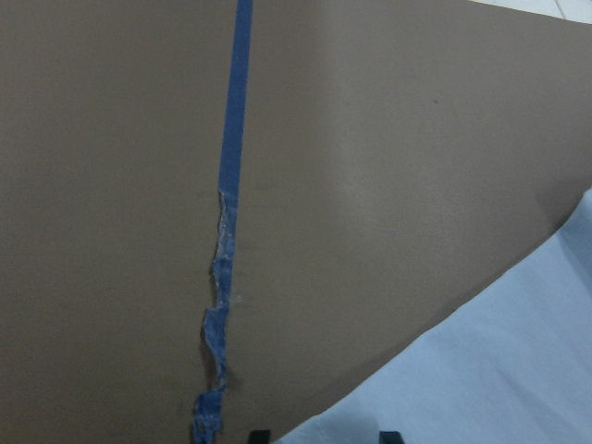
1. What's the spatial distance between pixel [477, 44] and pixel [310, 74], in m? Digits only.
0.133
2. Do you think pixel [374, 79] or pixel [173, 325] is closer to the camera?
pixel [173, 325]
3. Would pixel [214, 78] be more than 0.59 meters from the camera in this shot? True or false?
false
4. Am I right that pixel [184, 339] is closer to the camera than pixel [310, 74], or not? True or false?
true
